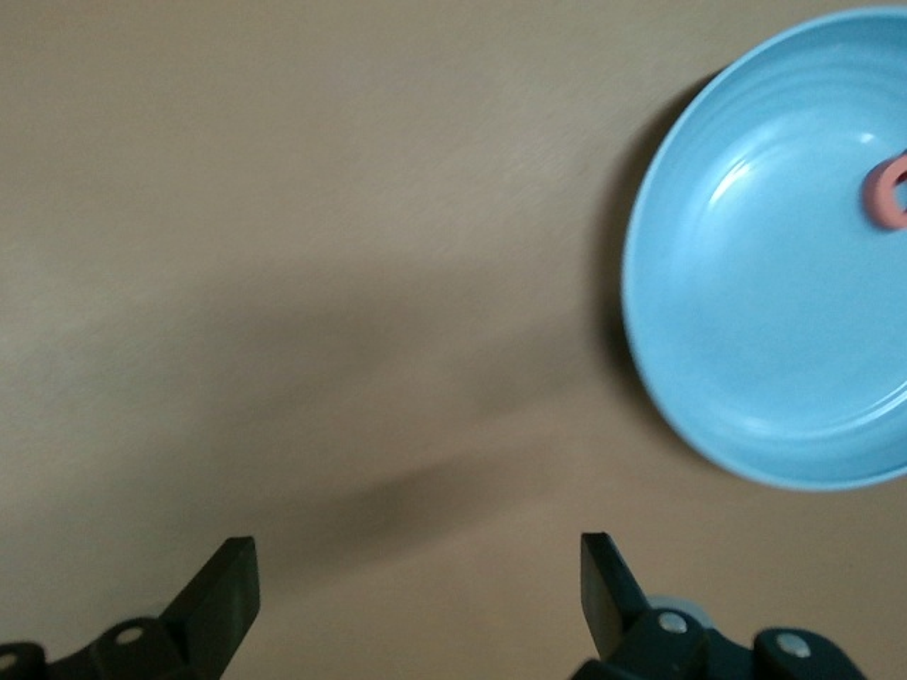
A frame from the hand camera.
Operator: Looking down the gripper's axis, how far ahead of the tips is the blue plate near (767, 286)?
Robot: Close to 91 mm.
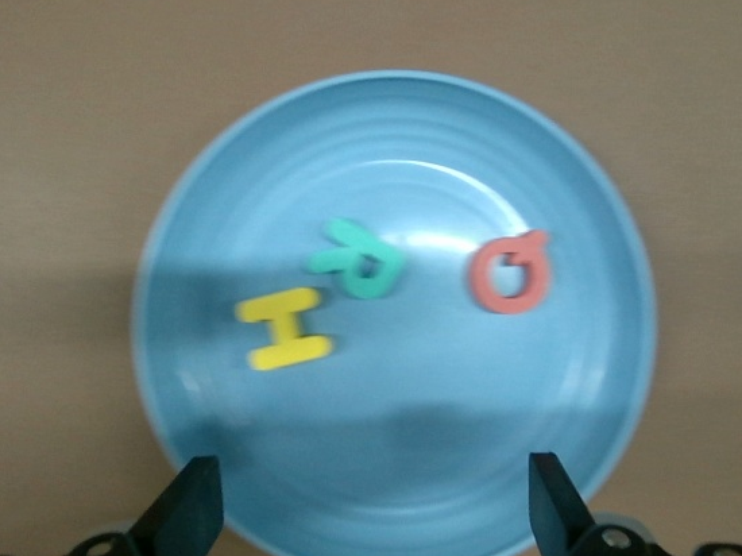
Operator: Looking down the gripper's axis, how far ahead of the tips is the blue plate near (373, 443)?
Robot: Close to 54 mm.
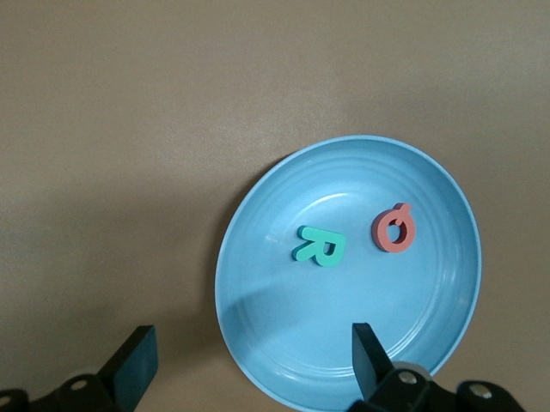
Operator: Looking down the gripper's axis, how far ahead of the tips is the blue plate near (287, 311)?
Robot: Close to 74 mm.
